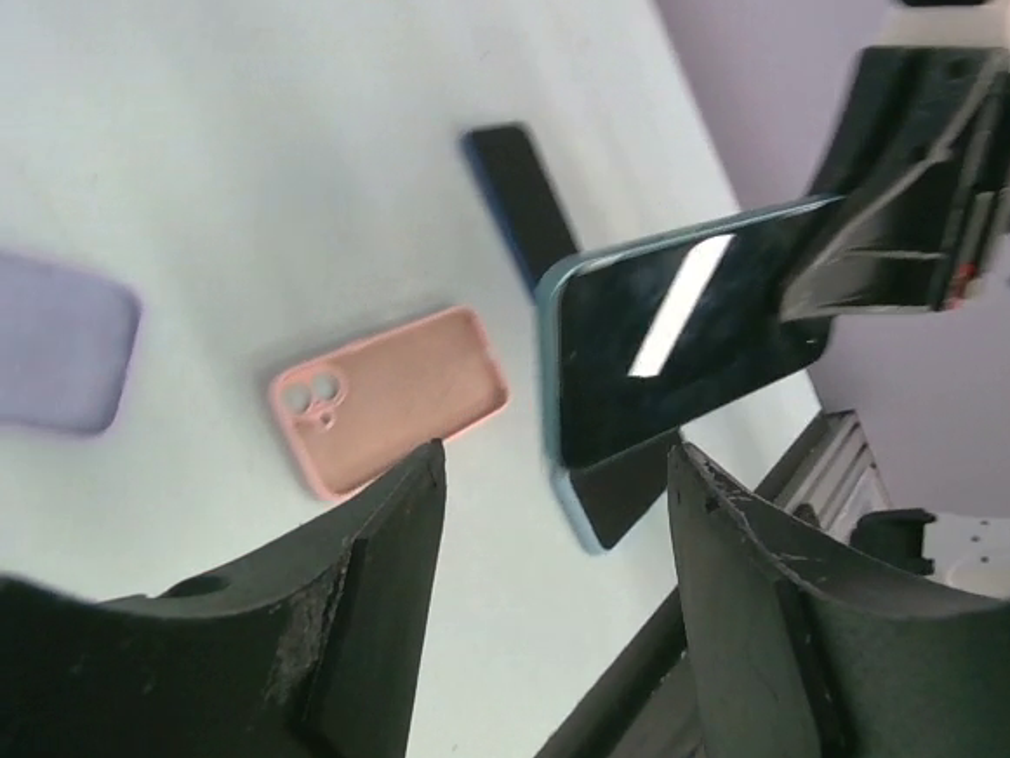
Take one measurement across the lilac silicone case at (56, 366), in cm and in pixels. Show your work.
True span ≈ 7.1 cm
Endpoints: (46, 429), (72, 269)
Span in pixels = √((72 - 46)² + (429 - 269)²) = 162 px
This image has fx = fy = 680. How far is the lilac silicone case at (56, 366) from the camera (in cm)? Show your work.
Depth = focal length × true span / span in pixels = 680 × 7.1 / 162 = 29.8 cm
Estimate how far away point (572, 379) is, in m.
0.20
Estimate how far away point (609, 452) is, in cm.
22.2
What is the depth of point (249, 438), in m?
0.34
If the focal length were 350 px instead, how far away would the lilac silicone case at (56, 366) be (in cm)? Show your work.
Depth = focal length × true span / span in pixels = 350 × 7.1 / 162 = 15.3 cm
